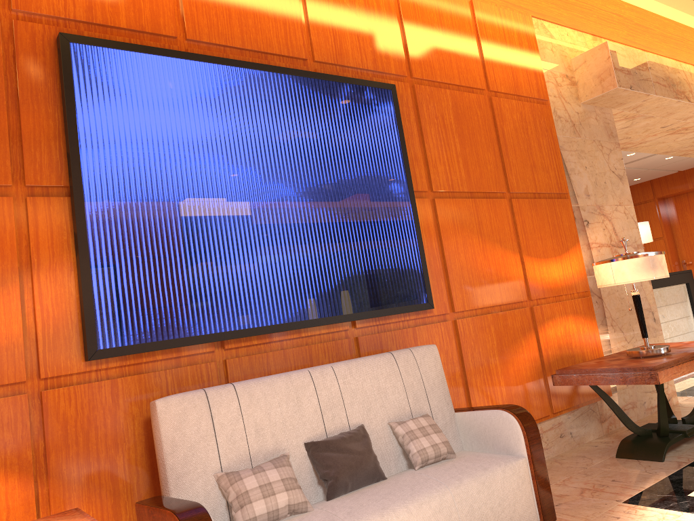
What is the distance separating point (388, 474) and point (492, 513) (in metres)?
0.50

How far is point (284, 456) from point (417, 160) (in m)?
2.12

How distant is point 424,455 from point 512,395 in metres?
1.39

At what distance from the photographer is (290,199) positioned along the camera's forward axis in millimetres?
3218

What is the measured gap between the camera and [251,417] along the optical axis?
2.58 meters

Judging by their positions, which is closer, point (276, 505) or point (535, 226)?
point (276, 505)

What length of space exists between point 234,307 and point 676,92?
5009 millimetres

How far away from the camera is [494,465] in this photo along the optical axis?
110 inches

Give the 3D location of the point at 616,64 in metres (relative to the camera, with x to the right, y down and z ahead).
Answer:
(2.32, -1.48, 5.17)

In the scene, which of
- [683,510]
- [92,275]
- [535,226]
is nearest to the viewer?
[92,275]

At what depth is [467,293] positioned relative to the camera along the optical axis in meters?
3.95

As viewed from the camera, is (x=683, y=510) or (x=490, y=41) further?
(x=490, y=41)

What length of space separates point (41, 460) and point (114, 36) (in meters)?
1.91

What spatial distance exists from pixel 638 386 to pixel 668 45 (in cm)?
398

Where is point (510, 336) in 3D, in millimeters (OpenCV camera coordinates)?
(1119, 685, 4104)

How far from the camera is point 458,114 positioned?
4.28m

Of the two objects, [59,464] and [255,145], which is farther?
[255,145]

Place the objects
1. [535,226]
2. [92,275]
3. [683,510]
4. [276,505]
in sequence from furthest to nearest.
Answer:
[535,226] → [683,510] → [92,275] → [276,505]

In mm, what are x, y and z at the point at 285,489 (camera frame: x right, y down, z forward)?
(-244, 1005, 2388)

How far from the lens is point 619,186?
5474mm

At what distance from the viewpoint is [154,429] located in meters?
2.42

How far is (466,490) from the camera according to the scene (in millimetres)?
2610

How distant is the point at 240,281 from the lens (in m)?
2.94
